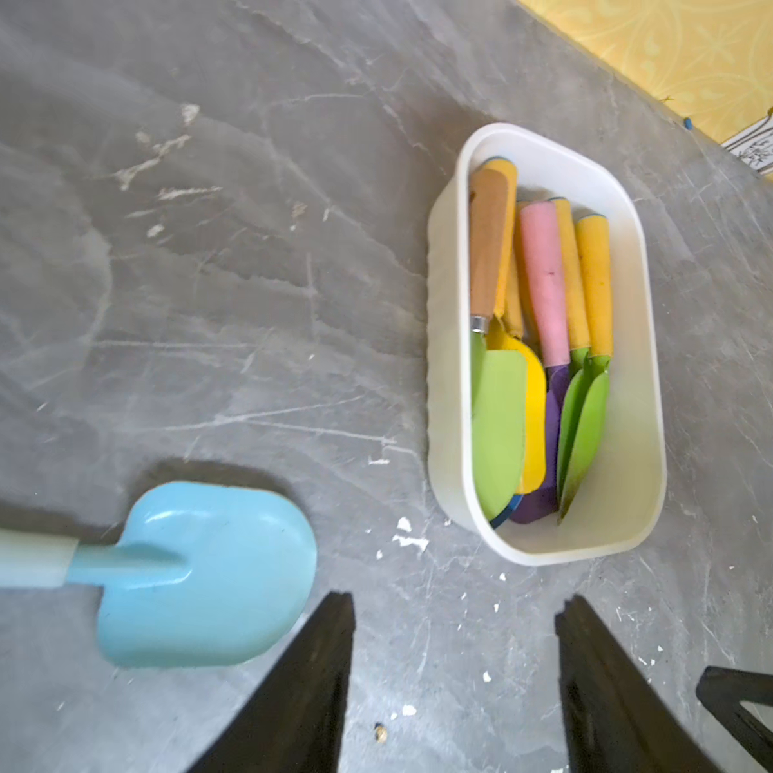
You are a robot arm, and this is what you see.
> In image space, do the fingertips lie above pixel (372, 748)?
Yes.
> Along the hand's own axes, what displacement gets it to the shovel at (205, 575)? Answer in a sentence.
Shift 4.5 inches to the left, 3.3 inches down and 3.2 inches forward.
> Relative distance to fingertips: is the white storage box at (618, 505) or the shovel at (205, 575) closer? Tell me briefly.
Pretty sure it's the shovel.
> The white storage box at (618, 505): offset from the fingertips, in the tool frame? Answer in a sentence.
Go 4.7 inches to the right, 4.8 inches down and 6.5 inches forward.
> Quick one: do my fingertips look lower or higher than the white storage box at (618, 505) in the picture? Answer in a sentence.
In the picture, the fingertips appear lower than the white storage box at (618, 505).
